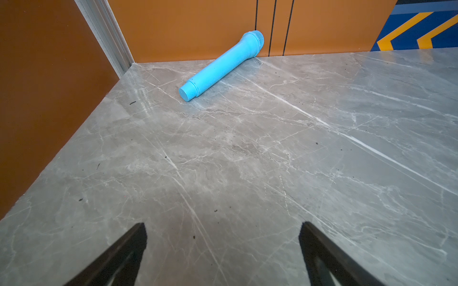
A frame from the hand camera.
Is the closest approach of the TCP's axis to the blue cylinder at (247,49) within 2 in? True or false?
False
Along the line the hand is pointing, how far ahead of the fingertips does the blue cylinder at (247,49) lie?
32.0 cm
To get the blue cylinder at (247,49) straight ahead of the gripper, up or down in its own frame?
Up
